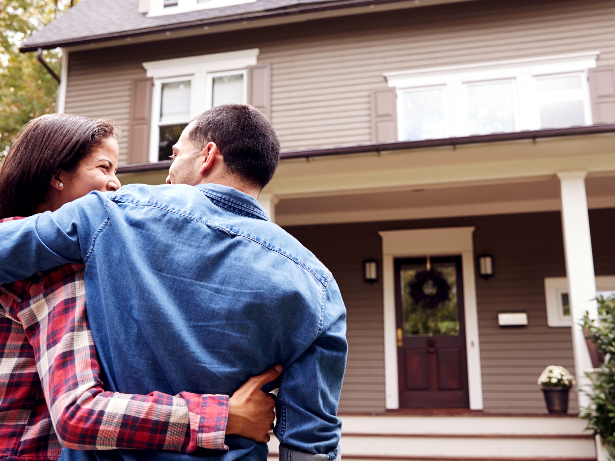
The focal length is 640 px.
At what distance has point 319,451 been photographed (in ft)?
3.68

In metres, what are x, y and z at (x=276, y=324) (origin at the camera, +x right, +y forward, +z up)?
(-0.05, 1.09, -0.16)

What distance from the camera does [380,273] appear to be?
29.3 ft

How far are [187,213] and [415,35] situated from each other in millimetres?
8511

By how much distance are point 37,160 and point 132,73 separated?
8.98 m

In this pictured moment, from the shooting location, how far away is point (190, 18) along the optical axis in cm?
954

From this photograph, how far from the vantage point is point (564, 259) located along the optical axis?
8.49m

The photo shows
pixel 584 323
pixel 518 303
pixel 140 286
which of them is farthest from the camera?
pixel 518 303

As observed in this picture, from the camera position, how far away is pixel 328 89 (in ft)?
29.9

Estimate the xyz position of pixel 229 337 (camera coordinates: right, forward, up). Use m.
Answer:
(-0.13, 1.08, -0.18)

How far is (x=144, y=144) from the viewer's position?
9.26 meters

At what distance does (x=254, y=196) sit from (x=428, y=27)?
828 centimetres

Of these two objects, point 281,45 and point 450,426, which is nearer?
point 450,426

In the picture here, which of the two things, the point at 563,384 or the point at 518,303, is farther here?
the point at 518,303

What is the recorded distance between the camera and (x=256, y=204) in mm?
1321

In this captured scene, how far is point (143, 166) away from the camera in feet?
23.4

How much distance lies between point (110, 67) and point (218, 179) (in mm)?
9350

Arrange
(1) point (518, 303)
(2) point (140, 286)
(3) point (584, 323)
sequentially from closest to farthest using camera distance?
(2) point (140, 286)
(3) point (584, 323)
(1) point (518, 303)

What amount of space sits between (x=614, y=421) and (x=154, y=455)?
16.1 feet

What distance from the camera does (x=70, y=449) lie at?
1.09 metres

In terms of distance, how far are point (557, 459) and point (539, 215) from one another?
3.70m

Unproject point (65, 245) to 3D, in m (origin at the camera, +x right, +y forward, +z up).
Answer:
(-0.42, 1.09, -0.03)

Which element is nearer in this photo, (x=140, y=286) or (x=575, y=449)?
(x=140, y=286)
